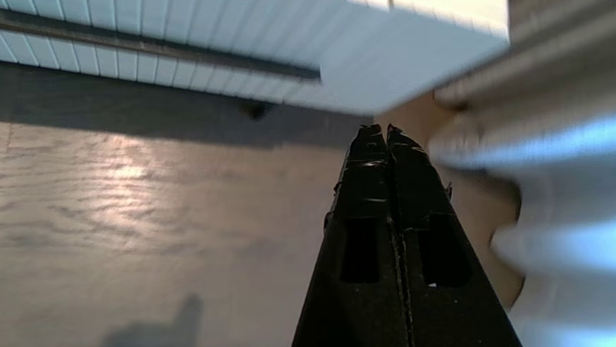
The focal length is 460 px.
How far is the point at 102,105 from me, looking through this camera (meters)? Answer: The depth is 0.694 m.
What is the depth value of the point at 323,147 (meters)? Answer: Depth: 0.805 m.
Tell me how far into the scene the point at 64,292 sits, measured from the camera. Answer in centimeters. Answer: I'd estimate 63.9 cm.
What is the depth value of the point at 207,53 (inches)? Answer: 17.9 in from the camera.
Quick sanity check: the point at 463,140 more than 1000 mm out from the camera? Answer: no
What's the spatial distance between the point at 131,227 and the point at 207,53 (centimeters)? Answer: 33.8 cm or so.
